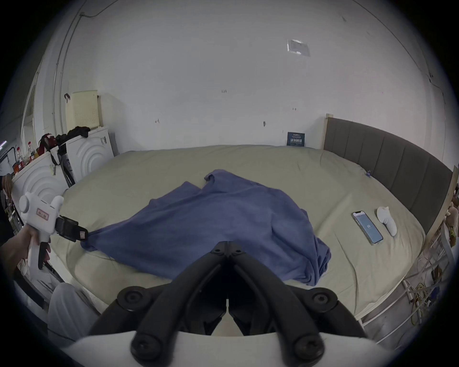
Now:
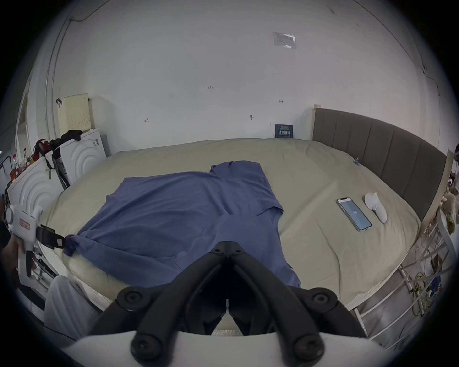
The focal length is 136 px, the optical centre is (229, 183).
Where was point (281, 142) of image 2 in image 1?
[294, 151]
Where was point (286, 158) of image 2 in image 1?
[302, 168]
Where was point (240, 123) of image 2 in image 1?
[253, 129]
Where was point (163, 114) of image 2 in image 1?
[174, 115]
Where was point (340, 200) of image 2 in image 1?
[355, 213]
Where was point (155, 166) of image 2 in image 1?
[166, 169]
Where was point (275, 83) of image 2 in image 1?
[288, 90]
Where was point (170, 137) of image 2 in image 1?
[180, 140]
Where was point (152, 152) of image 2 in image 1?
[162, 154]
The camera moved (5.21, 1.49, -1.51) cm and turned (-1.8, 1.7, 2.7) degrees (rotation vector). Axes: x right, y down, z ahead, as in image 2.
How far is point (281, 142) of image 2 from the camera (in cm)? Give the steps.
Same point in image 1: (294, 151)
Lens distortion: too large to triangulate
Depth ≈ 92.3 cm
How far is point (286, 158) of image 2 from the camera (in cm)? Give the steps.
Same point in image 1: (302, 168)
Lens distortion: too large to triangulate
Depth ≈ 64.6 cm
